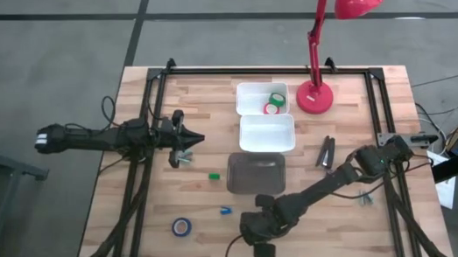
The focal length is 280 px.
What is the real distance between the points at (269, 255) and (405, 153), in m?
0.52
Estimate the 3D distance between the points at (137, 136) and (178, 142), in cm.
12.2
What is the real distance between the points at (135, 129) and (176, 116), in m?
0.14
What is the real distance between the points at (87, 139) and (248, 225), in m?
0.55
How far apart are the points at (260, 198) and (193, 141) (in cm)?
28.0
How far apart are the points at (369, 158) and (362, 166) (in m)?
0.03
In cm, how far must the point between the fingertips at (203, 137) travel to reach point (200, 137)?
1.0
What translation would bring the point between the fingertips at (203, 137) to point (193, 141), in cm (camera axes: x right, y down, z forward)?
-2.7, 0.9, -1.7
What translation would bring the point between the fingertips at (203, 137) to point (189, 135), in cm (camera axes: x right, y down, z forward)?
-4.4, -0.9, -0.5
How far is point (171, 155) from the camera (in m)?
0.82
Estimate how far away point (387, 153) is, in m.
0.80
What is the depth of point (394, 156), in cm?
81.5
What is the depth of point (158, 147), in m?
0.87
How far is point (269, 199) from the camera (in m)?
0.90
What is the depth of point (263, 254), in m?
0.80
